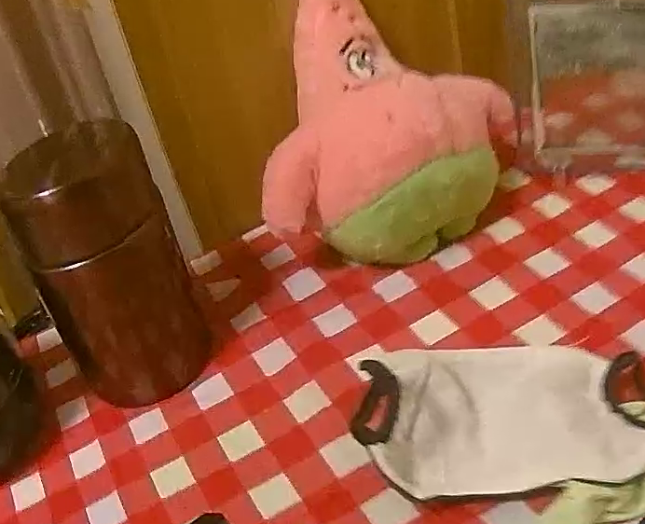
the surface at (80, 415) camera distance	52.3 centimetres
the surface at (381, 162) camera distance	51.0 centimetres
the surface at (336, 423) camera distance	46.0 centimetres
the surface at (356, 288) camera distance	55.8 centimetres
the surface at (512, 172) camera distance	63.7 centimetres
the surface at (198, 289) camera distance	61.1 centimetres
